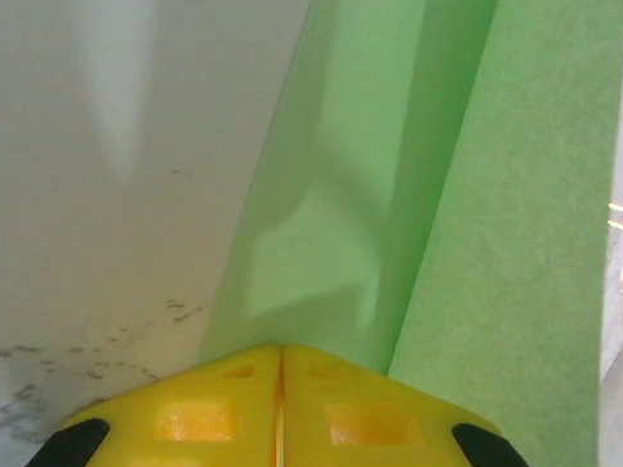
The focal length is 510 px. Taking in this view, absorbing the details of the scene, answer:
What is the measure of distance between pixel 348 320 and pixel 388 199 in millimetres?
27

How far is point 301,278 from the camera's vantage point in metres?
0.088

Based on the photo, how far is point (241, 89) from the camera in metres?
0.061

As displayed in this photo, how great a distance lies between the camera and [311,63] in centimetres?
6.8

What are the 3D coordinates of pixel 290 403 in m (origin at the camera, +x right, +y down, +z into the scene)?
(-0.003, 0.023, 0.069)

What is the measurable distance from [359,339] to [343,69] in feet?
0.205

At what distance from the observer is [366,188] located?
90 millimetres

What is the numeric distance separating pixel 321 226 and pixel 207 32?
0.130 ft

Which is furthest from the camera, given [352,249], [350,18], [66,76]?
[352,249]

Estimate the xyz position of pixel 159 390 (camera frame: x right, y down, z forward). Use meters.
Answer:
(-0.022, 0.022, 0.071)

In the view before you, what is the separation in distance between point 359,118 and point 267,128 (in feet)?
0.063

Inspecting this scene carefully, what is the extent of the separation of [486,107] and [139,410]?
0.262ft

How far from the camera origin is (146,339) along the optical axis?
0.222ft

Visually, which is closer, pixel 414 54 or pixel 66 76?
pixel 66 76

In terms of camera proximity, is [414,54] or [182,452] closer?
[182,452]

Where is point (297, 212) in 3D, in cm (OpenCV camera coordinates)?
(-0.2, -0.3, 7.9)

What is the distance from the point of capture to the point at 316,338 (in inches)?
3.94

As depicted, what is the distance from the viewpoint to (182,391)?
0.233ft

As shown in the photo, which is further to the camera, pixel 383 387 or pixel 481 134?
pixel 481 134

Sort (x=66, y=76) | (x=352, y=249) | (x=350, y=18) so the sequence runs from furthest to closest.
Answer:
1. (x=352, y=249)
2. (x=350, y=18)
3. (x=66, y=76)

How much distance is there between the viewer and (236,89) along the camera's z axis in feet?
0.199

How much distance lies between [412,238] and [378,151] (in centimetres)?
3.0

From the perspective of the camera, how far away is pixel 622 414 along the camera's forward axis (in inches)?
24.32
